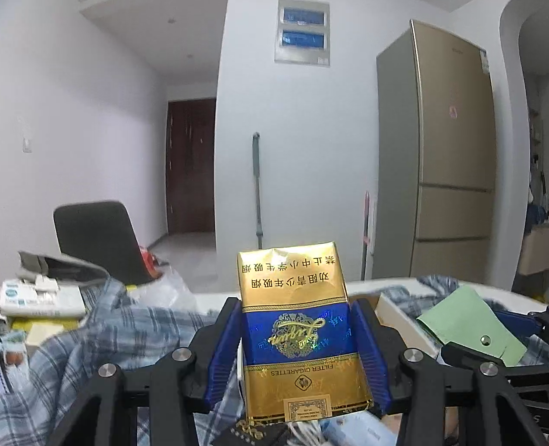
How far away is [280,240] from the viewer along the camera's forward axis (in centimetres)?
152.0

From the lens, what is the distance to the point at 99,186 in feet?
6.97

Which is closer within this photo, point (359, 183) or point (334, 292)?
point (334, 292)

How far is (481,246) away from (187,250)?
10.541ft

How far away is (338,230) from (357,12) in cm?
148.8

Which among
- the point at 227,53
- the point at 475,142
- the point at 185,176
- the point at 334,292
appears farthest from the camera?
the point at 185,176

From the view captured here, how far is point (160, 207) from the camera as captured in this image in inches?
150.13

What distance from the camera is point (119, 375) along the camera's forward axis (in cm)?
6.3

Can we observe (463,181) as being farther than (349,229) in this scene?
No

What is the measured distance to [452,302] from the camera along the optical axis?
0.19 metres

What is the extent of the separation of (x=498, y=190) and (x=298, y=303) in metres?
1.74

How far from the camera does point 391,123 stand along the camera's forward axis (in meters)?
1.26

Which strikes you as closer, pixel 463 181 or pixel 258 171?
pixel 463 181

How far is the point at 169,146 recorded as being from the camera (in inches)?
153.58

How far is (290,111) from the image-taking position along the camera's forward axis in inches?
55.42

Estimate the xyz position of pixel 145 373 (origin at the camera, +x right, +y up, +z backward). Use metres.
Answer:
(-0.044, -0.049, -0.070)

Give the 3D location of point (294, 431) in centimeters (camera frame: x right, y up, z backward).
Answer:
(1.4, -19.5, -19.2)

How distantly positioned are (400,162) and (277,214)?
724 mm

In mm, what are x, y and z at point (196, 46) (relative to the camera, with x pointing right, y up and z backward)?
(-935, 2016, -2460)

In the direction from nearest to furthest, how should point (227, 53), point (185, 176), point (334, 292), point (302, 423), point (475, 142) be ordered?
point (334, 292)
point (302, 423)
point (475, 142)
point (227, 53)
point (185, 176)

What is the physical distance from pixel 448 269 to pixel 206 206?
140.73 inches

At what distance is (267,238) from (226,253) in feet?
0.84

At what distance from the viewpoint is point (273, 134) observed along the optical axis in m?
1.43
